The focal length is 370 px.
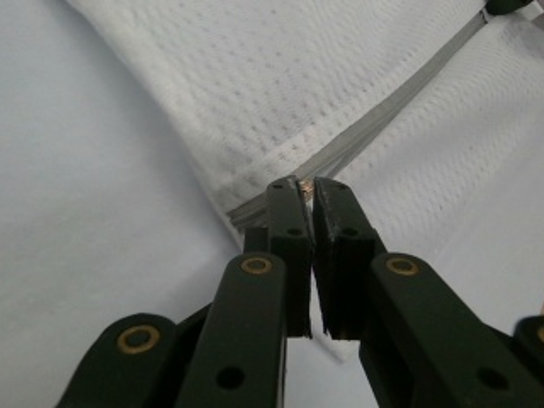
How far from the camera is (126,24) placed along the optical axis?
13.3cm

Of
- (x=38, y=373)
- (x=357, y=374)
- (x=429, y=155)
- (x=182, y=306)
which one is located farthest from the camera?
(x=429, y=155)

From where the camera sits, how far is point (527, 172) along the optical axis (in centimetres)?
25.1

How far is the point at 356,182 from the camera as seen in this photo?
6.45 inches

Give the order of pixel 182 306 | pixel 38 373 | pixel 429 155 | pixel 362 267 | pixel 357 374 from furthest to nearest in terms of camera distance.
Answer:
pixel 429 155 > pixel 357 374 > pixel 182 306 > pixel 38 373 > pixel 362 267

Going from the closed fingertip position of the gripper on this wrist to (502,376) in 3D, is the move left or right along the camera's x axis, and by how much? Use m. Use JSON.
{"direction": "right", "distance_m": 0.021}

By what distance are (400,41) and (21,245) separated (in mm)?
206

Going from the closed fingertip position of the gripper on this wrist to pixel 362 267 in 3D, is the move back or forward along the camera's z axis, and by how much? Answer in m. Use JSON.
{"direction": "back", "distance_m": 0.034}

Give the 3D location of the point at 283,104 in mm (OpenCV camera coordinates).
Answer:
(5, -43, 159)

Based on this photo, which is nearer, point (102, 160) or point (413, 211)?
point (102, 160)

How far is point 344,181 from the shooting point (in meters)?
0.161

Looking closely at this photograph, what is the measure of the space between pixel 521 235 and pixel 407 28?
0.147 meters

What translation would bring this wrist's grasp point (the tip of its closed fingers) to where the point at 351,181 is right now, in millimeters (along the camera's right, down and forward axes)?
(26, -12, 51)

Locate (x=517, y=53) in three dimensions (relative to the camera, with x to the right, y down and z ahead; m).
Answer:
(0.173, -0.106, 0.259)

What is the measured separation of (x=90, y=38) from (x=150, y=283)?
0.088 metres

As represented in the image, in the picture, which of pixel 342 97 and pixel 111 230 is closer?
pixel 111 230

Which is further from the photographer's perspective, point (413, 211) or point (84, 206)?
point (413, 211)

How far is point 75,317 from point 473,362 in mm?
106

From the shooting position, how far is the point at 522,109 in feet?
0.806

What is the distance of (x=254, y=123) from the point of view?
0.147 metres

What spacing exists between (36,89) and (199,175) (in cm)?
5.9

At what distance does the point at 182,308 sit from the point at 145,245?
0.025 meters

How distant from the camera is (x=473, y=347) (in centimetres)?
5.2

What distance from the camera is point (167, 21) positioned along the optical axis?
0.143m

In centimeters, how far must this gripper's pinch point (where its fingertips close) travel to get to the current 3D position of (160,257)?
5.1

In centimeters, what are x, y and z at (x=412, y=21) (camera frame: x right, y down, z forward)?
(8.3, -10.8, 21.8)

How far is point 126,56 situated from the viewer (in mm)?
131
